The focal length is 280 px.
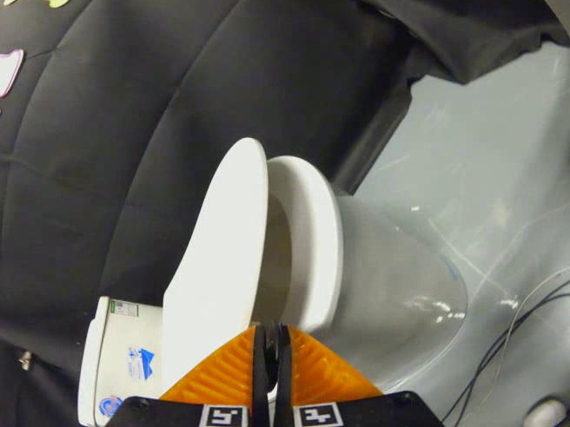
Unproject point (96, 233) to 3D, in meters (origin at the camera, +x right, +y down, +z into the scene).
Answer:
(-0.525, 0.062, 0.668)

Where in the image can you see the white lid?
(221, 247)

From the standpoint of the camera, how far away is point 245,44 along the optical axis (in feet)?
1.894

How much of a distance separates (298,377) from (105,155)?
2.338ft

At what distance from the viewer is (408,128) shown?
0.700m

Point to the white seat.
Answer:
[308, 239]

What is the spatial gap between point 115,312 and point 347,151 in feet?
2.501

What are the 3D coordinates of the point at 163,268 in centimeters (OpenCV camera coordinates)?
(-36.3, 19.1, 78.8)

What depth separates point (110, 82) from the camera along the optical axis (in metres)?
0.513

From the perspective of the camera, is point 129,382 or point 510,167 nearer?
point 129,382

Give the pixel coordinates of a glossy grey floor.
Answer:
[490, 153]

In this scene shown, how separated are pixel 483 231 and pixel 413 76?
24.35 inches

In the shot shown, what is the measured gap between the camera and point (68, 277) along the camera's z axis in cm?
68.7

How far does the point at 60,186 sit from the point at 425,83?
108.5 cm

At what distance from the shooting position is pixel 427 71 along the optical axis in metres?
0.705

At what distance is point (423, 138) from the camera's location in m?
0.645

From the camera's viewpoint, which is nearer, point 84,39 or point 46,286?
point 84,39

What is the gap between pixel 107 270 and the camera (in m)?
0.727

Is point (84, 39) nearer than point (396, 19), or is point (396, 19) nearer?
point (84, 39)

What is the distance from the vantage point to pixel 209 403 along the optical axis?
0.236 feet

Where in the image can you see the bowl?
(403, 300)
